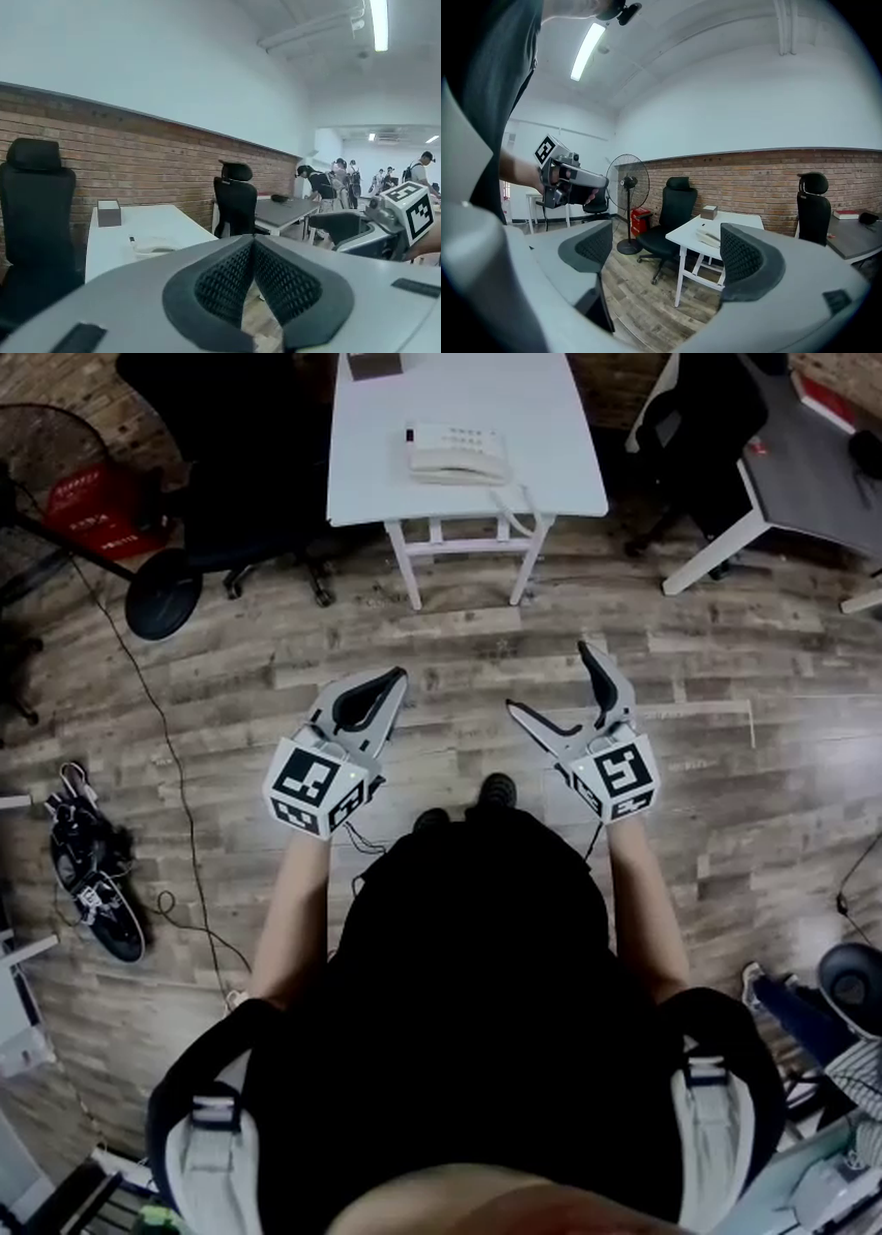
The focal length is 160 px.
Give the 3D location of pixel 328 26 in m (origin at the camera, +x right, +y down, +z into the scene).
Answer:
(1.115, -1.655, 0.987)

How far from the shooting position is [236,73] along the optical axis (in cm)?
150.4

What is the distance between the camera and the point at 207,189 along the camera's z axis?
1642 mm

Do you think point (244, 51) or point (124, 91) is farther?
point (244, 51)

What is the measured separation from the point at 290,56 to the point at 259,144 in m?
1.82

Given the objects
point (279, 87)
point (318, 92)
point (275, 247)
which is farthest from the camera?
point (318, 92)

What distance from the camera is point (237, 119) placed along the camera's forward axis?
5.293ft

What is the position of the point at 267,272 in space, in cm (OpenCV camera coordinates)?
(2.8, 6.4, 9.2)

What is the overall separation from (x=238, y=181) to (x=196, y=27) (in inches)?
58.15

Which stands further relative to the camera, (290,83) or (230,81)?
(290,83)

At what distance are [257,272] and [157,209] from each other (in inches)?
48.76

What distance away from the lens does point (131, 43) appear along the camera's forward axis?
0.85m

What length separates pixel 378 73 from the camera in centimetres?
160.5

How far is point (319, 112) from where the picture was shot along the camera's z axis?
8.567 feet

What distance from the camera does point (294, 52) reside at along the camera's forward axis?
1941 millimetres

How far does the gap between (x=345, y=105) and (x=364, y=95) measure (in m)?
0.43

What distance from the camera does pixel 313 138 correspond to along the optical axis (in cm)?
273.5

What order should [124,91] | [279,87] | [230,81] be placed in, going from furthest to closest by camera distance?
[279,87]
[230,81]
[124,91]

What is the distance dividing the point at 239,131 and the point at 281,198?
3.129 feet

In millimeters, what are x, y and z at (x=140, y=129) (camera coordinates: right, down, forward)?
(-633, -345, 1157)

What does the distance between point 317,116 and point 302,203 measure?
2.02m

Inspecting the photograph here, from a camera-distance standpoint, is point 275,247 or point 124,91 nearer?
point 275,247

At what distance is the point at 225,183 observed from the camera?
1.31m
